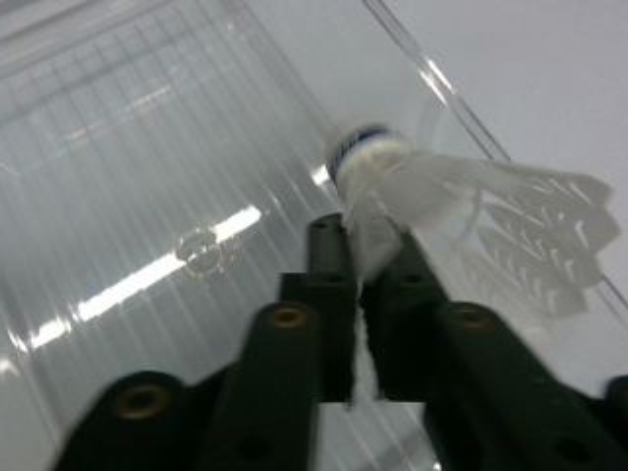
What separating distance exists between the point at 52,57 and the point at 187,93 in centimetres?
6.7

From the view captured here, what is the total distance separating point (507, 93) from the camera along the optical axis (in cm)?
19.7

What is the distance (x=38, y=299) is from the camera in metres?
0.164

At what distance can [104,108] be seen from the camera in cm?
18.9

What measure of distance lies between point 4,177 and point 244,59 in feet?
0.378

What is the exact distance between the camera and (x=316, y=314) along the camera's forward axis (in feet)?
0.242

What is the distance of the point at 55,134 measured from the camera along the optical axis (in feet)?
0.606

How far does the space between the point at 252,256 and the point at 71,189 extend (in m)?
0.082

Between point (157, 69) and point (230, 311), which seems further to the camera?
point (157, 69)

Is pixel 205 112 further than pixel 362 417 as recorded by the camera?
Yes

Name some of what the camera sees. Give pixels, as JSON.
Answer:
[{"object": "clear plastic tray", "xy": [95, 167]}, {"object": "white feather shuttlecock", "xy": [446, 197]}]

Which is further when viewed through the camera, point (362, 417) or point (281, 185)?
point (281, 185)

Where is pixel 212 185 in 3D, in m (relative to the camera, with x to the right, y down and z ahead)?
(-0.043, -0.021, 0.179)

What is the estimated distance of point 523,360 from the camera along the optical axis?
6.2cm

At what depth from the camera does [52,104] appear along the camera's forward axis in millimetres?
189

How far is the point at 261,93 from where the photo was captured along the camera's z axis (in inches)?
7.59

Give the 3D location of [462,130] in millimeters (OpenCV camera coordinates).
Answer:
(66, -47, 190)

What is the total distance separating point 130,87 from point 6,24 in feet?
0.233
